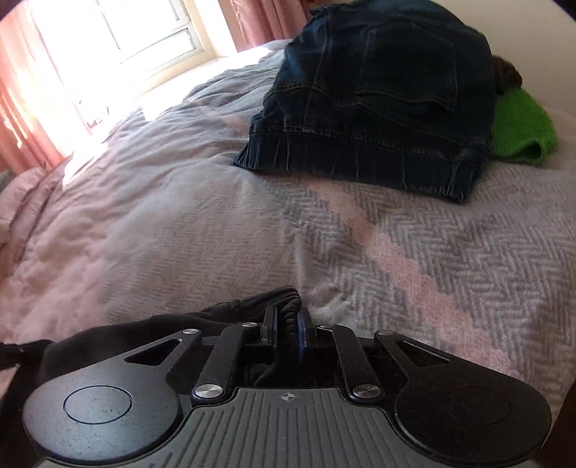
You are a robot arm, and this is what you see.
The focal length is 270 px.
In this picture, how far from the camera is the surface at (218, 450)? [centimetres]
It's 3.9 centimetres away.
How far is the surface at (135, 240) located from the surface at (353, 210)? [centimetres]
About 25.2 centimetres.
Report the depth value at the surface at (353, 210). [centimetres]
Somewhere near 24.1 centimetres.
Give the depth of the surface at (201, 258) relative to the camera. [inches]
9.6 inches.
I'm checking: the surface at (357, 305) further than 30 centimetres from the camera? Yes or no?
No
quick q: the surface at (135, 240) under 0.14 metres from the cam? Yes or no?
No
